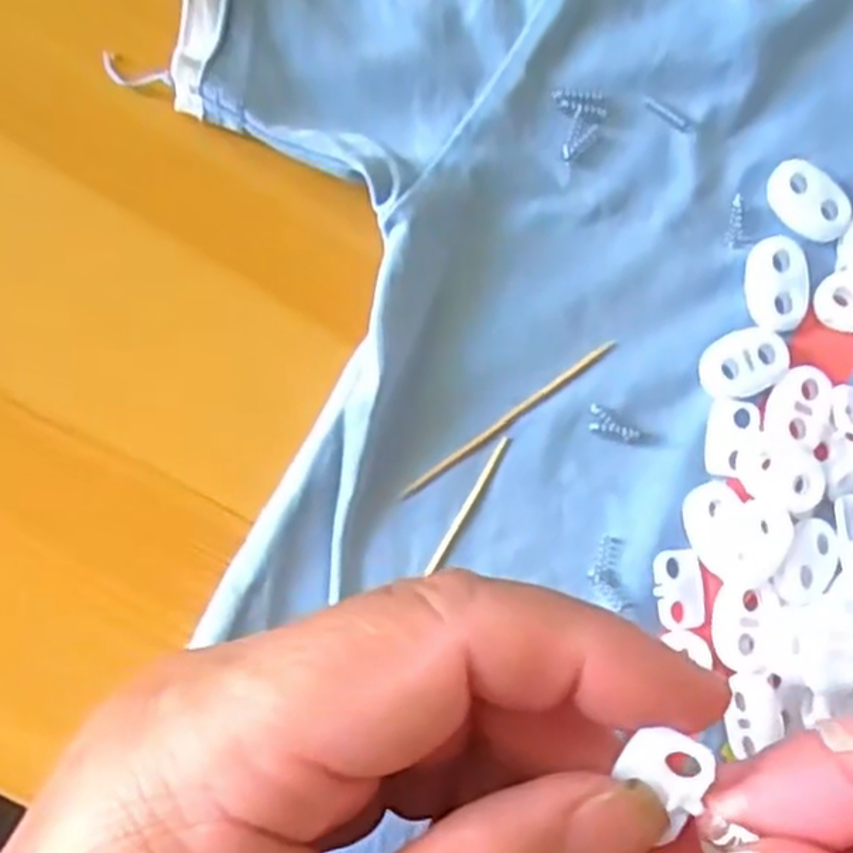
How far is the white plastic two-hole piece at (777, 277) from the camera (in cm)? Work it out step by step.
Opposite edges: (776, 235), (777, 332)
Actual size ≈ 2.3 cm
Size in the image = √((777 - 776)² + (332 - 235)²) = 97 px
Focal length ≈ 940 px
Distance = focal length × actual size / size in the image = 940 × 2.3 / 97 = 22.3 cm
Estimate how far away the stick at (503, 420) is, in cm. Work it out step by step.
Opposite edges: (400, 499), (614, 342)
Actual size ≈ 6.1 cm
Size in the image = √((614 - 400)² + (499 - 342)²) = 265 px
Distance = focal length × actual size / size in the image = 940 × 6.1 / 265 = 21.6 cm
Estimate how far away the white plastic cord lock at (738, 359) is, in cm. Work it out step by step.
Opposite edges: (698, 363), (790, 363)
Actual size ≈ 2.2 cm
Size in the image = 790 - 698 = 92 px
Distance = focal length × actual size / size in the image = 940 × 2.2 / 92 = 22.5 cm
